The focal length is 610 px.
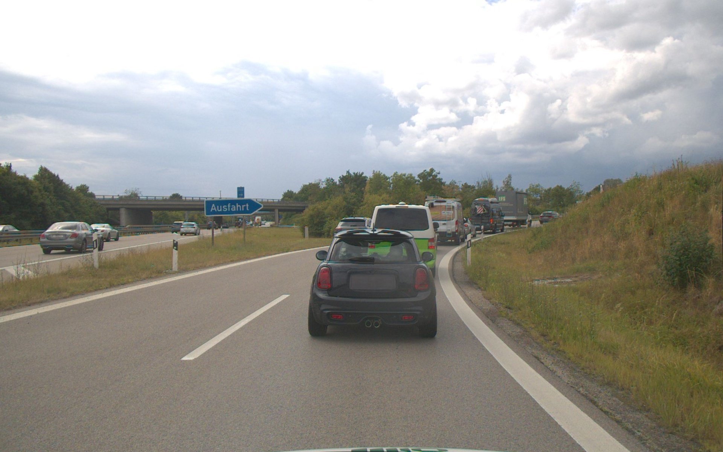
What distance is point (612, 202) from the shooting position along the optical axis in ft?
79.7

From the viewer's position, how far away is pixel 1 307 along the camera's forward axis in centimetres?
1010

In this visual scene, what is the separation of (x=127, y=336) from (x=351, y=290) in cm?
311

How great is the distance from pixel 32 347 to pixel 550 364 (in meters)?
6.12

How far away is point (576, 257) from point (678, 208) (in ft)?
11.5

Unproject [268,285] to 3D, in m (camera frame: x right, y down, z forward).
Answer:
(-2.38, 1.44, 14.61)

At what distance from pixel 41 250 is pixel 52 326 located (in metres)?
19.7

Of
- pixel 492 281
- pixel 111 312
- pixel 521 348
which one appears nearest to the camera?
pixel 521 348

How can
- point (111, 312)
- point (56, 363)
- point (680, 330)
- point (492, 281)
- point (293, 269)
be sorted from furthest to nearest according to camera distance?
1. point (293, 269)
2. point (492, 281)
3. point (111, 312)
4. point (680, 330)
5. point (56, 363)

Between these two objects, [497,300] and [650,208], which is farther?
[650,208]

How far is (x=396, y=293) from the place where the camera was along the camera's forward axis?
7.81 metres

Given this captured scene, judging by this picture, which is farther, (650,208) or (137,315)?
(650,208)

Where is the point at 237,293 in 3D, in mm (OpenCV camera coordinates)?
(-2767, 1436, 12933)

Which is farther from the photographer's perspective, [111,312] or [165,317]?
[111,312]

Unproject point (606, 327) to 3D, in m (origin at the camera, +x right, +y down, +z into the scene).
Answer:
(3.48, 1.46, 8.86)

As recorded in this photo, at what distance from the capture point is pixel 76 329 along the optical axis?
28.3ft

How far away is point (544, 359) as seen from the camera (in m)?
7.33

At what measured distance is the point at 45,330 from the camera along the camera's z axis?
8.47m

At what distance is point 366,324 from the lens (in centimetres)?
892

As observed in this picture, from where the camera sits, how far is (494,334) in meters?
8.41

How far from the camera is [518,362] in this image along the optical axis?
6777 mm

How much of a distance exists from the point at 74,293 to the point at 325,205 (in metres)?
58.1

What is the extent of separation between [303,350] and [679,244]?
28.3 feet
